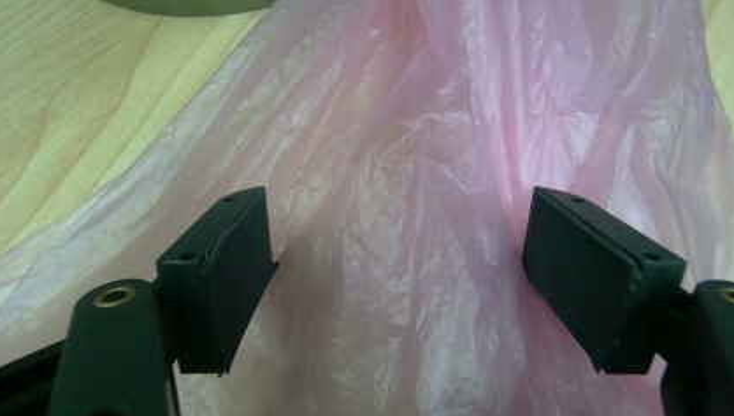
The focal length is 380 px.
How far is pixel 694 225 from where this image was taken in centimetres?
9.6

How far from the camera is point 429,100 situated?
12.0cm

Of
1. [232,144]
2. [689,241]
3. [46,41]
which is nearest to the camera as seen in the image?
[689,241]

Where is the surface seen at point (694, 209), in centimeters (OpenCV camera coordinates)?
(8.5, 0.0, 9.8)

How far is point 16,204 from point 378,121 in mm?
111

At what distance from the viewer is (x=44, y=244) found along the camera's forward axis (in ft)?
0.324

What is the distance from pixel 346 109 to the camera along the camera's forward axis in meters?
0.122

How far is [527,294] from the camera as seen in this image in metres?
0.093

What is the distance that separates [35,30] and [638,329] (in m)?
0.208

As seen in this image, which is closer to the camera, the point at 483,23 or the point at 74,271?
the point at 74,271

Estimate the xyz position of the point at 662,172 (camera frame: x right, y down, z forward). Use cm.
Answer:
(8.1, -1.0, 10.4)

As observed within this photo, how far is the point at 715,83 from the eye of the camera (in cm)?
12.2

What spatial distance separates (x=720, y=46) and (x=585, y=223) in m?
0.108

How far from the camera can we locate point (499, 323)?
89 millimetres

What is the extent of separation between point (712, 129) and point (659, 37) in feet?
0.154

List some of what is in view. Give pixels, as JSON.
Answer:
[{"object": "crinkled pink film", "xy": [399, 236]}]

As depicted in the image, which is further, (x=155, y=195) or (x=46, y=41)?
(x=46, y=41)

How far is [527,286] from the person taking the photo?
0.308 feet
